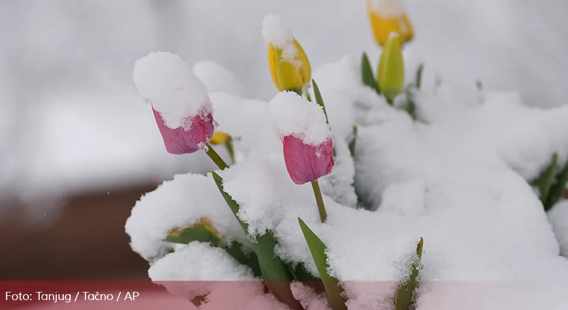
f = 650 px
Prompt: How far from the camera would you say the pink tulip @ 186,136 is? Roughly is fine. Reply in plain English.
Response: Looks like 46 centimeters.

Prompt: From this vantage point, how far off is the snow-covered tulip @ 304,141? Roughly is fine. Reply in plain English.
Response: The snow-covered tulip @ 304,141 sits about 43 centimeters away.

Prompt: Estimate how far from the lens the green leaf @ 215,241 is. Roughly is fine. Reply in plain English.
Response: Roughly 53 centimeters from the viewpoint.

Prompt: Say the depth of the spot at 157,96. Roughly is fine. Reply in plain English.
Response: I'd estimate 44 centimeters.

